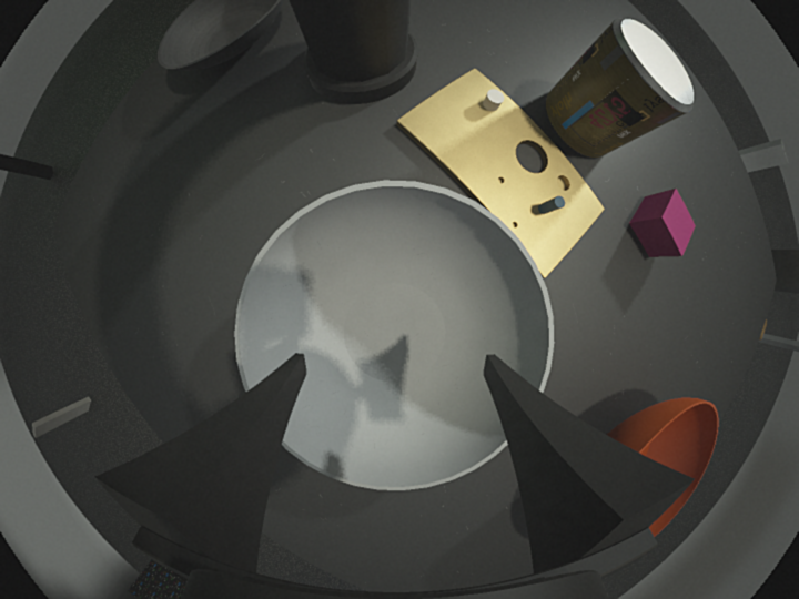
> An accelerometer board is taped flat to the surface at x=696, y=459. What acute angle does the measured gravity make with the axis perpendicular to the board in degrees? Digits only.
74
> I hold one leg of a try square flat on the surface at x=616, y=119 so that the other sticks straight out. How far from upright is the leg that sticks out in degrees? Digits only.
90
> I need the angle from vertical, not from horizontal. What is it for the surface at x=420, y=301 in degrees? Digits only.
90
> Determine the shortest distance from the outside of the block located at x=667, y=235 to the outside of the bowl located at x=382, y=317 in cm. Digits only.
14
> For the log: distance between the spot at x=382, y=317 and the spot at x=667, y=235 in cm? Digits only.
24
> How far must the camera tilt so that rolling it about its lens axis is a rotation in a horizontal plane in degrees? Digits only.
5
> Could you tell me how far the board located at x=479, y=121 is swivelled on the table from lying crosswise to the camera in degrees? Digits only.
47
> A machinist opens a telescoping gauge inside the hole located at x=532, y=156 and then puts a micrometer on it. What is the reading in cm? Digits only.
3
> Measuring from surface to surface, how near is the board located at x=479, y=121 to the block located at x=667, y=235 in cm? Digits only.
4
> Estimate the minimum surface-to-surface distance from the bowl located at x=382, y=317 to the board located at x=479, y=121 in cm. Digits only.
4
